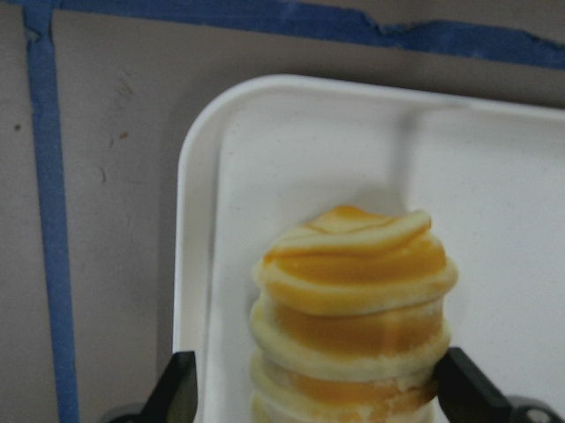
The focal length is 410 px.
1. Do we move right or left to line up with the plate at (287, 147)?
left
